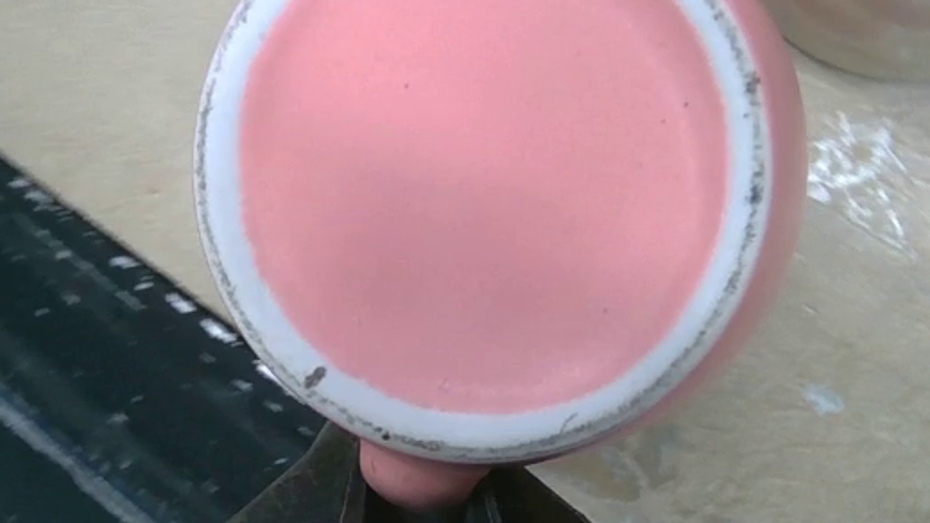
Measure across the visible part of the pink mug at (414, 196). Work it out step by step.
Actual size ≈ 5.8 cm
Endpoints: (218, 284), (778, 35)
Apparent size = √((778 - 218)² + (284 - 35)²) = 613 px
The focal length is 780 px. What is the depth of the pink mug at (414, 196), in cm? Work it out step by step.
Depth = focal length · actual size / apparent size = 780 · 5.8 / 613 = 7.4 cm
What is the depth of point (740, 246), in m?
0.07
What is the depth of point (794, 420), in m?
0.18
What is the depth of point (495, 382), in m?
0.07
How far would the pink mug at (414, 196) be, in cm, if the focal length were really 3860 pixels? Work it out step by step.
Depth = focal length · actual size / apparent size = 3860 · 5.8 / 613 = 36.5 cm
